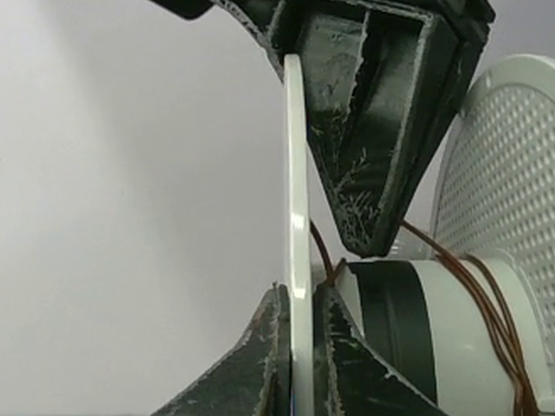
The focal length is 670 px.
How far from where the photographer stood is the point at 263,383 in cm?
9.0

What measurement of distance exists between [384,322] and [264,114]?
2.023ft

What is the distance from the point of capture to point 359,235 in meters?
0.22

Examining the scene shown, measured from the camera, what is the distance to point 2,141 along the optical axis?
64.2cm

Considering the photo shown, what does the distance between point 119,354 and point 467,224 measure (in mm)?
458

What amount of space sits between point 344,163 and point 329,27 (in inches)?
1.88

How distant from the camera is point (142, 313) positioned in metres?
0.63

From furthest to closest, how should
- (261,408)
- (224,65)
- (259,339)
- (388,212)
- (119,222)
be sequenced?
(224,65) > (119,222) > (388,212) > (259,339) > (261,408)

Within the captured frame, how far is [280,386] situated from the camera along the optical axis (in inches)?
3.60

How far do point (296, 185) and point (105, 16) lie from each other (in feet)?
2.20

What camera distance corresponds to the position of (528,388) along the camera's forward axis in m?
0.16

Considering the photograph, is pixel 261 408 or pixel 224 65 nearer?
pixel 261 408

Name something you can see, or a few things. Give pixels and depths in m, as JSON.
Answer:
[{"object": "hub", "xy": [450, 320], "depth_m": 0.169}]

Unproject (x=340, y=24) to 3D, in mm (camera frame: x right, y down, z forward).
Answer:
(22, -63, 229)

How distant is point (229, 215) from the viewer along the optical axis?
27.76 inches

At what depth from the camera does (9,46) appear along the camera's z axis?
67.9cm

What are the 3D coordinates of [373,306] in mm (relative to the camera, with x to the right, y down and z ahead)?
(25, 26, 173)

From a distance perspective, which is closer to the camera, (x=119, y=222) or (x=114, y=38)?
(x=119, y=222)
